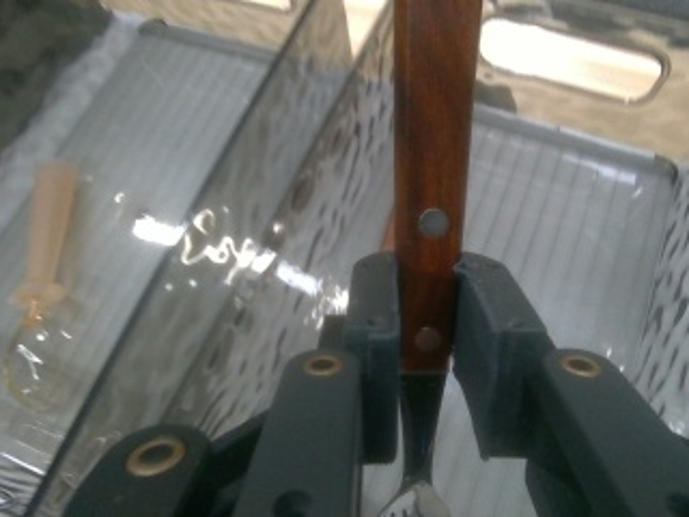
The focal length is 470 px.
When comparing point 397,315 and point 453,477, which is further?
point 453,477

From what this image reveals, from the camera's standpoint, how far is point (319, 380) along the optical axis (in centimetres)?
6.5

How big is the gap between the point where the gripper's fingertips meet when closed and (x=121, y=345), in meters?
0.103

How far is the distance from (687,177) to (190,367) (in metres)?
0.235

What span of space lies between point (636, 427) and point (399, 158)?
0.052m

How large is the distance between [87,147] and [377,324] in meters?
0.274

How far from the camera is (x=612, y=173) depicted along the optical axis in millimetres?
234

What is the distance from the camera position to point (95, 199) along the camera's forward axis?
10.67 inches

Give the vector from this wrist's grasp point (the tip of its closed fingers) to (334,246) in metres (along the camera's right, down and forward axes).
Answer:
(-0.023, -0.012, 0.116)

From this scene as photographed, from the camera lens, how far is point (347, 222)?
234 mm

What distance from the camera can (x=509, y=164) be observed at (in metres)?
0.245

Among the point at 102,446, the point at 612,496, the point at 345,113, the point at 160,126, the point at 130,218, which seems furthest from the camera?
the point at 160,126

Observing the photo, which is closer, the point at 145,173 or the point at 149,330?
the point at 149,330

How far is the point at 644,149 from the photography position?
0.753ft

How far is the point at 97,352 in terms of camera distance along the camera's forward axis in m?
0.238

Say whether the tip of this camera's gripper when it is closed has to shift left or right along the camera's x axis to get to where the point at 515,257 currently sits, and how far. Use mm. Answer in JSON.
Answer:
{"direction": "right", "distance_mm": 67}

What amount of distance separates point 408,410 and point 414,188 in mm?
44

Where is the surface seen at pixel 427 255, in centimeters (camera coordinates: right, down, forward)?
(1.5, -0.1, 8.4)

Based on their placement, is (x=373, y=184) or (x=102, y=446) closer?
(x=102, y=446)

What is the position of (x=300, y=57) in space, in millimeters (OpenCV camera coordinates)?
(-19, -87, 205)

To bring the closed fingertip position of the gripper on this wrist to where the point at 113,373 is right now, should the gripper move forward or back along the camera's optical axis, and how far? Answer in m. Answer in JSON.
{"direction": "forward", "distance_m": 0.045}

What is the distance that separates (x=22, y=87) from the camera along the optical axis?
262 millimetres

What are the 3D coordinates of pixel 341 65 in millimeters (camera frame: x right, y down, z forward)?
(-1, -102, 247)

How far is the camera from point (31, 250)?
0.264 metres

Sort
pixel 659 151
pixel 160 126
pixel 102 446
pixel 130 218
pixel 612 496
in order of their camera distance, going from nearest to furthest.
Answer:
pixel 612 496, pixel 102 446, pixel 659 151, pixel 130 218, pixel 160 126

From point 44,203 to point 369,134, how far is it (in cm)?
18.7

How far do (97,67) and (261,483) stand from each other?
0.320m
